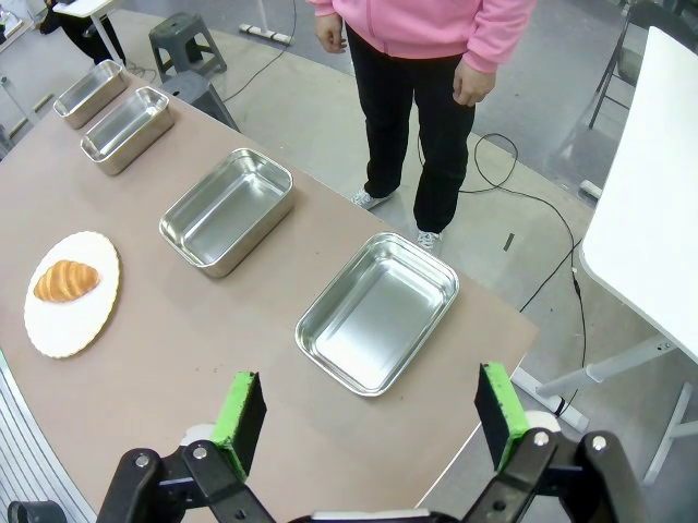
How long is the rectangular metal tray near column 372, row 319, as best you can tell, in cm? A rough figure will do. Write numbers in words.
Nineteen centimetres.

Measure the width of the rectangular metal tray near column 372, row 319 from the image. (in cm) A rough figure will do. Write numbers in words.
Thirteen centimetres.

